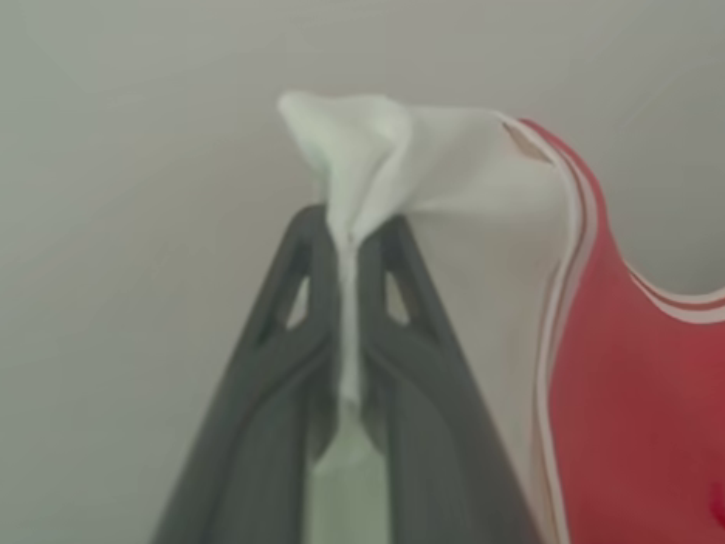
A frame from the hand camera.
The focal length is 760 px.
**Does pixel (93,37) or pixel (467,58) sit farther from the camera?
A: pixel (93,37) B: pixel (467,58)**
B

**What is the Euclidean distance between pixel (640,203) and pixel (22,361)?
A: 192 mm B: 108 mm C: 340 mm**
C

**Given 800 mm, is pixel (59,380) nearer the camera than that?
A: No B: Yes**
B

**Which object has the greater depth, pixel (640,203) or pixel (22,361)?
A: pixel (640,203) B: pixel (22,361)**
A

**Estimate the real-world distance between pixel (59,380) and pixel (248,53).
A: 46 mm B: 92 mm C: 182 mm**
C

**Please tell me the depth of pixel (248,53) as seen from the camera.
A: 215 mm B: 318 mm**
B

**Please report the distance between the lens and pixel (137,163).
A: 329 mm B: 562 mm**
A

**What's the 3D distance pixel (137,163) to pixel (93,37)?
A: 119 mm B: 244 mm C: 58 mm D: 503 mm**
C

